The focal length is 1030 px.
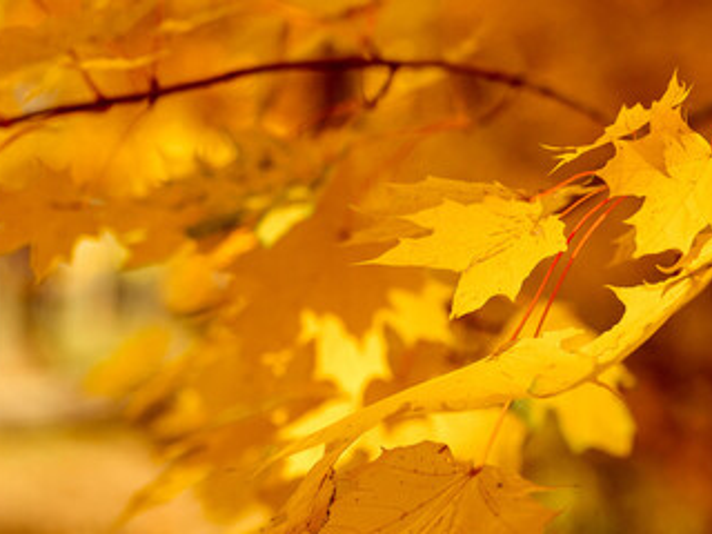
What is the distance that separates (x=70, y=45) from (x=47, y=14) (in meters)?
0.12

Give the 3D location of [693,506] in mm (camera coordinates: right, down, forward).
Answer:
(1210, 861, 3585)

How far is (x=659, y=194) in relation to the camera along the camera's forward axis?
0.62 metres

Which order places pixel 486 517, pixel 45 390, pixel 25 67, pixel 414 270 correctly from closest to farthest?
pixel 486 517
pixel 25 67
pixel 414 270
pixel 45 390

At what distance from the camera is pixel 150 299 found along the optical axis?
65.8ft

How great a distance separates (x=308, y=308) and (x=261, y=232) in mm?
122

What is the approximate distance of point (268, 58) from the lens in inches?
50.8

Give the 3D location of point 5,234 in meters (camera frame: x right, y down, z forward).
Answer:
(-0.32, -0.03, 0.98)

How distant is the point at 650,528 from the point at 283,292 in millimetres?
3041

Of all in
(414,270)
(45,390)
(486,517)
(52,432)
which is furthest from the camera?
(45,390)

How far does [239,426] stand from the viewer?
105 centimetres

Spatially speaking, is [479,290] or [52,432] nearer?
[479,290]

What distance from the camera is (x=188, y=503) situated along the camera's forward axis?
227 inches

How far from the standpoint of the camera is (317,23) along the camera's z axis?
1021mm

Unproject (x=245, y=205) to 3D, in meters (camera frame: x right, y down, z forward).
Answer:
(-0.10, -0.06, 0.96)

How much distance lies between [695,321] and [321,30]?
10.6 ft

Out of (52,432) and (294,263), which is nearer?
(294,263)

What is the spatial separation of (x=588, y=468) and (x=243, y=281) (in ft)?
10.4

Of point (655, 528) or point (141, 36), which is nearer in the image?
point (141, 36)

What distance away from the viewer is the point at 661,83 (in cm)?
269

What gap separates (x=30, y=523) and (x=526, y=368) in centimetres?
535

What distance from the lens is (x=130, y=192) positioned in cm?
118

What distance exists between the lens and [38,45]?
85 cm
